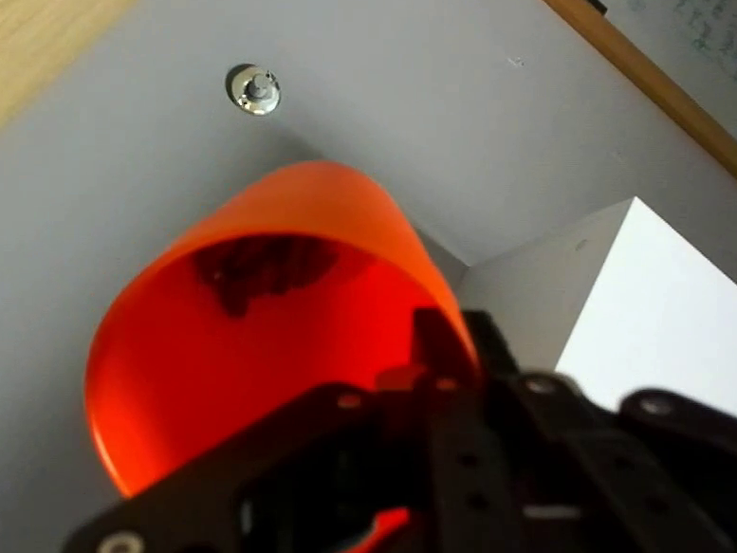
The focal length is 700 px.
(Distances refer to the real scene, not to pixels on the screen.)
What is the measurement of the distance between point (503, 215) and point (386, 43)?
0.303 m

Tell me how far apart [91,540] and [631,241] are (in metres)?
0.706

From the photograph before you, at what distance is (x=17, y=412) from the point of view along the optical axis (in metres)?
0.719

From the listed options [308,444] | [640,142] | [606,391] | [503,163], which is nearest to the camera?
[308,444]

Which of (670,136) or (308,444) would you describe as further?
(670,136)

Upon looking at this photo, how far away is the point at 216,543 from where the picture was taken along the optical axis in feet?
0.284

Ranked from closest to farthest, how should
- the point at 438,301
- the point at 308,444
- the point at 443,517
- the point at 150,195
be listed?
the point at 443,517
the point at 308,444
the point at 438,301
the point at 150,195

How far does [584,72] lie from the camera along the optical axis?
117.3 cm

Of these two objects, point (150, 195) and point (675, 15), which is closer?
point (150, 195)

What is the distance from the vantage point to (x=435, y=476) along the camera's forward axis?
94 mm

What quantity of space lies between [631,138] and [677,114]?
124 millimetres

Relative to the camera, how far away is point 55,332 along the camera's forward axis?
0.748m

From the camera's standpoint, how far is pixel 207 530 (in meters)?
0.088

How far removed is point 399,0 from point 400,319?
890 mm

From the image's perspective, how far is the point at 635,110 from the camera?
1220mm

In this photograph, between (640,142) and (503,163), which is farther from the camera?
(640,142)

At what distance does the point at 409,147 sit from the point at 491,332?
0.861 metres

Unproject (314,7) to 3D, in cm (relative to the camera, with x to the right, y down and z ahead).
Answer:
(-7.5, -36.5, 94.9)

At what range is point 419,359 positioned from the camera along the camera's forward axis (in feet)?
0.488

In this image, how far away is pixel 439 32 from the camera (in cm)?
104.3

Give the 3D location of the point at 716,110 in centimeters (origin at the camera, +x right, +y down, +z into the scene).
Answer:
(63.1, -30.2, 133.6)

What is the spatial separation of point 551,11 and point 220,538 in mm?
1206

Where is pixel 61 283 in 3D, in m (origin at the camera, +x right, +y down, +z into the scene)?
(-0.345, 0.007, 0.755)
